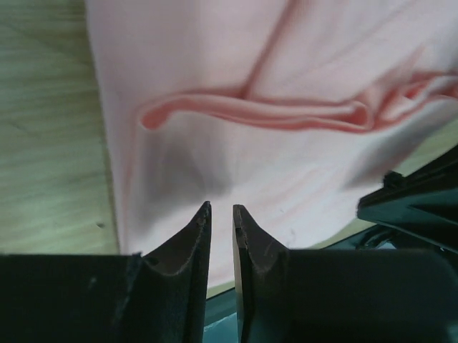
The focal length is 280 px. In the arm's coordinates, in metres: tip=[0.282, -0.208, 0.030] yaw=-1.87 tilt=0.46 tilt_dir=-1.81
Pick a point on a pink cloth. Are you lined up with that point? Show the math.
Pink cloth: pixel (277, 107)
Where the gripper would land: (210, 185)
Offset right in the image ~ 0.036 m
Offset up in the image ~ 0.042 m
Image right, in the arm's axes = (cos(yaw), sin(yaw)) = (cos(-1.87), sin(-1.87)) = (-0.295, -0.956)
Image up, in the arm's axes = (-sin(yaw), cos(yaw)) = (0.956, -0.295)
Move = offset right * image right + offset up * image up = 0.036 * (-0.295, -0.956) + 0.042 * (0.956, -0.295) = (0.030, -0.047) m
New position = tip + move = (0.282, -0.208) + (0.030, -0.047) = (0.312, -0.255) m
Distance to move = sqrt(0.030**2 + (-0.047)**2) = 0.056 m
Lined up (within 0.02 m)? 0.056 >= 0.02, so no
